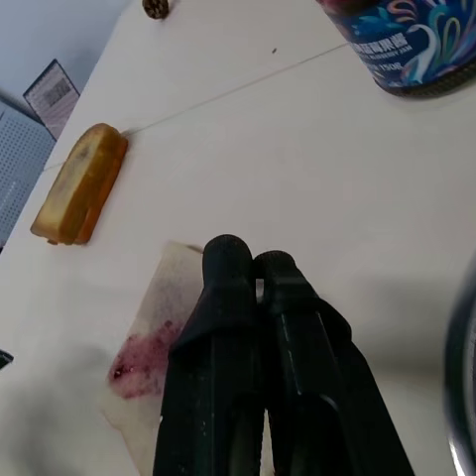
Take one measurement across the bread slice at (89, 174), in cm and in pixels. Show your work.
Actual size ≈ 13.8 cm
Edges: (54, 243), (113, 128)
Size in the image = sqrt((113 - 54)^2 + (243 - 128)^2) = 129 px
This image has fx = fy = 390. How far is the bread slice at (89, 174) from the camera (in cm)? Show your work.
Distance = focal length * actual size / size in the image = 390 * 13.8 / 129 = 41.7 cm
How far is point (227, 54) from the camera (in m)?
0.347
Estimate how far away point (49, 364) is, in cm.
33.6
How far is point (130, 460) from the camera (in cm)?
20.9
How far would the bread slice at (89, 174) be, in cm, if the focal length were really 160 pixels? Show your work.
Distance = focal length * actual size / size in the image = 160 * 13.8 / 129 = 17.1 cm
